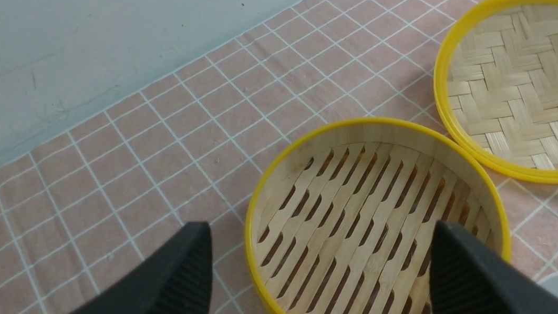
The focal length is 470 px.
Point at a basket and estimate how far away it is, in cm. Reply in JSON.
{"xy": [383, 123], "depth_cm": 48.7}
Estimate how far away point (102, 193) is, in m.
0.530
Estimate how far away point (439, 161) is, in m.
0.464
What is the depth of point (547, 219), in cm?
46.2
